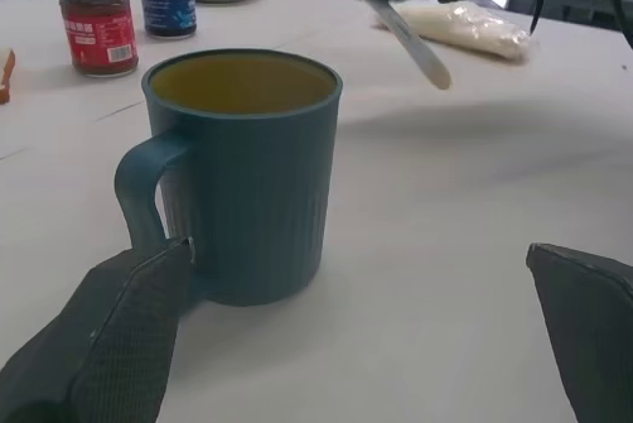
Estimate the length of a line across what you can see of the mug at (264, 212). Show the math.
Physical size ≈ 11.8 cm
Edges: (236, 50), (280, 300)
Apparent size = √((280 − 236)² + (300 − 50)²) = 254 px
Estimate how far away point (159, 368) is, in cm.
8.2
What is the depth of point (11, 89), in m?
0.42
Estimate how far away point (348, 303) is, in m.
0.23
